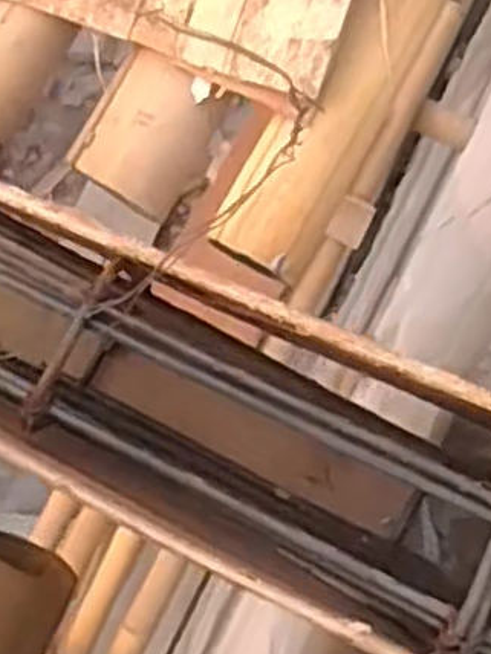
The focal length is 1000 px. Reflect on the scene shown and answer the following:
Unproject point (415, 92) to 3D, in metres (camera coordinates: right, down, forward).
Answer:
(0.103, -0.142, 0.593)

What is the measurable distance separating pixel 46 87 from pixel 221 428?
0.799 feet

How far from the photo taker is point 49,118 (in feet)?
1.964

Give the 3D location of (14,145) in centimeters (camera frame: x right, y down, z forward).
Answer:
(-14.0, -11.0, 60.2)

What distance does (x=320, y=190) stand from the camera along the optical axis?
567 millimetres

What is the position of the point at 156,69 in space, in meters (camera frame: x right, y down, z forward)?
(-0.052, -0.149, 0.569)

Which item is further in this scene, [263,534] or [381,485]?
[381,485]

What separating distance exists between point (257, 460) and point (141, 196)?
0.195 m

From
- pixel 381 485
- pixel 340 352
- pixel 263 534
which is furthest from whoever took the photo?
pixel 381 485

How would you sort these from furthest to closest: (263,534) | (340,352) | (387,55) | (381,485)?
(381,485), (387,55), (263,534), (340,352)

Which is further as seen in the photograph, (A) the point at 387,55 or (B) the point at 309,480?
(B) the point at 309,480

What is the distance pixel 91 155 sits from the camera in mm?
582

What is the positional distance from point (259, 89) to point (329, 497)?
268 mm

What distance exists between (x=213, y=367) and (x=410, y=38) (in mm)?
240

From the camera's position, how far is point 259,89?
55.7cm

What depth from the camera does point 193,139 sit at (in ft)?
1.913

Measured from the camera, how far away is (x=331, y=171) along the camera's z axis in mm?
565

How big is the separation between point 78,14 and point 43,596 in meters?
0.324

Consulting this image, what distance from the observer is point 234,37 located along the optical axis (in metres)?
0.553

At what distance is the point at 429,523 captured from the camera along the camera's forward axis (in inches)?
25.72

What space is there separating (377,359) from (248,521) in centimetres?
10.1

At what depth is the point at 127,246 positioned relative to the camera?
1.445ft
